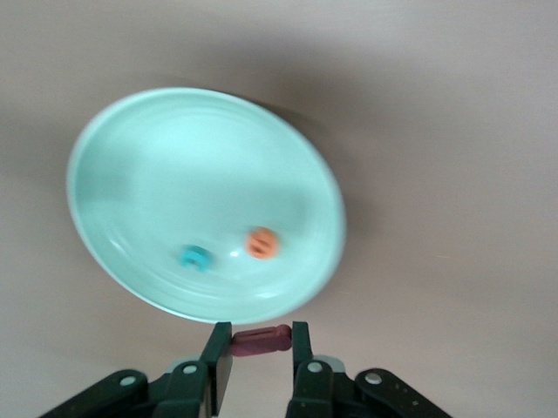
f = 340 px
How much further from the lens than the surface at (246, 82) is the green plate seen at (206, 205) (centimeters)?
4.3 cm
Can you tell how far the surface at (342, 68) is from the camera (centimeters)?
20.9 cm
Distance of the surface at (336, 132) from the lens (centimeters)?
22.9 cm
How much extra distance from the camera does the surface at (27, 301) have compared with the surface at (500, 266) (centimeters)?
6.7 cm
How far away from the viewer does the surface at (521, 353) sit (centimeters)?
32.0 cm
the depth at the surface at (161, 312) (centimeters)?
33.1 cm
Estimate, in the real 3D scene, the distance from the surface at (342, 68) to the green plate seen at (206, 205). Use centimeters.
13.7 cm
